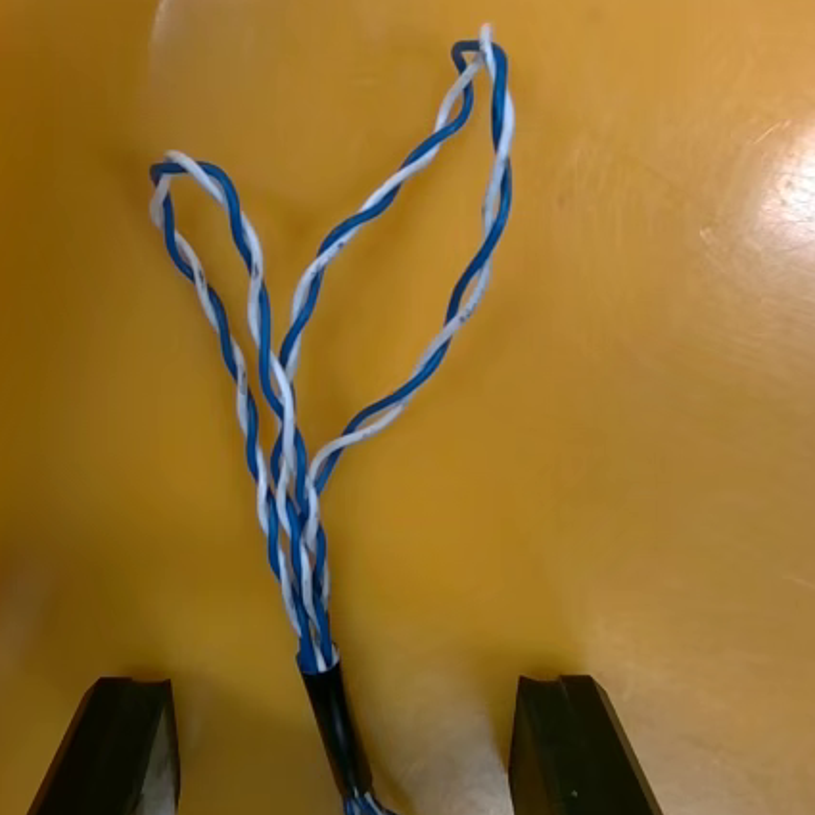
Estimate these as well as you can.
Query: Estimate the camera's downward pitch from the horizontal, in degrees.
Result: 73
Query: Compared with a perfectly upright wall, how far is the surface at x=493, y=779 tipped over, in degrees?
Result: 90
